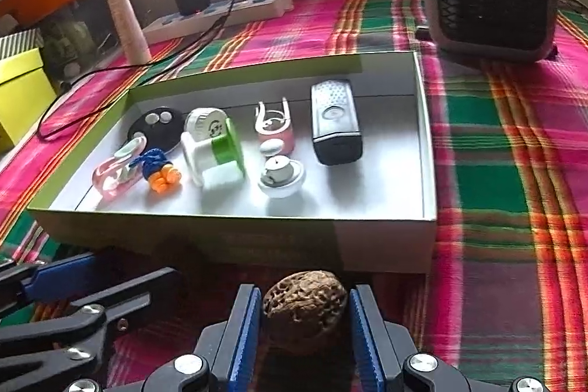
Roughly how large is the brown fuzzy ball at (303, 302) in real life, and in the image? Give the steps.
Physical size ≈ 2.9 cm
Opposite edges: (283, 349), (318, 270)
Size in the image = √((318 - 283)² + (349 - 270)²) = 86 px
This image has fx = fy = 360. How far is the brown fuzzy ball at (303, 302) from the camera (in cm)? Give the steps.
Distance from the camera = focal length × physical size / size in the image = 360 × 2.9 / 86 = 12.1 cm
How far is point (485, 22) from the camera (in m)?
0.236
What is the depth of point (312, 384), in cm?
12.4
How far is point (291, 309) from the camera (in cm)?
11.0
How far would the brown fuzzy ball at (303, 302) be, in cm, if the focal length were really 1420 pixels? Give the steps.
Distance from the camera = focal length × physical size / size in the image = 1420 × 2.9 / 86 = 47.9 cm
